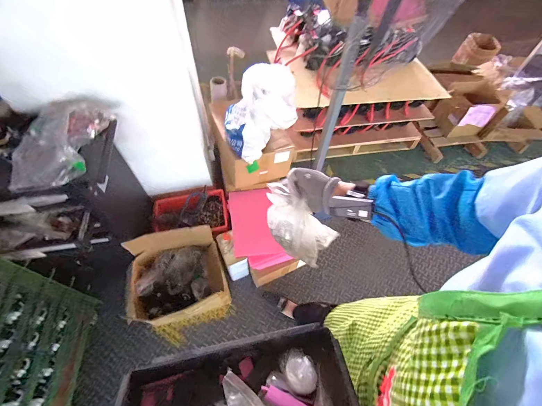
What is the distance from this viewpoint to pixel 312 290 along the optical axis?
4.530 feet

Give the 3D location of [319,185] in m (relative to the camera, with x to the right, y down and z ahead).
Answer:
(0.098, -0.035, 0.512)

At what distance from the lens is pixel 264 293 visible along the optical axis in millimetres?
1375

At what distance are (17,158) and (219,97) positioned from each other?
41.06 inches

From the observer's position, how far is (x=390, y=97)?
1527mm

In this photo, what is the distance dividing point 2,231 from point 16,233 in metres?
0.046

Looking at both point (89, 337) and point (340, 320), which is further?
point (89, 337)

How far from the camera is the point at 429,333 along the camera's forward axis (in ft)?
0.725

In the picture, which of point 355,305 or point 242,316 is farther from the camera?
point 242,316

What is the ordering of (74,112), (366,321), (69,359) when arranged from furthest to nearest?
(69,359) → (74,112) → (366,321)

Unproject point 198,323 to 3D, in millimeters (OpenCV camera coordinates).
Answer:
(-368, 611, 1295)

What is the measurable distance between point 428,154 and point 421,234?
182.6cm

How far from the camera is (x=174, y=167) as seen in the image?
4.451ft

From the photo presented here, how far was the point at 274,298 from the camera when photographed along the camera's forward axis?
53.54 inches

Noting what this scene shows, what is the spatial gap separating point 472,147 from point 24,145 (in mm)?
2547

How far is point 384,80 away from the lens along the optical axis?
148.9 cm

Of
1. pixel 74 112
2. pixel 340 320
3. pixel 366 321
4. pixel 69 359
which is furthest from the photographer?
pixel 69 359

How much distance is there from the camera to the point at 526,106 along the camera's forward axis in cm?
186.8

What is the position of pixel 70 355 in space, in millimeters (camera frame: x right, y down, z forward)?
(-854, 654, 1087)

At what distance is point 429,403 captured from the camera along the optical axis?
193mm

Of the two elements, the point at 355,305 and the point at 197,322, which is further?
the point at 197,322

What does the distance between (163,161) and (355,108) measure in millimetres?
1195

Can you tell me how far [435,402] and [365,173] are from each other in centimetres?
176.0
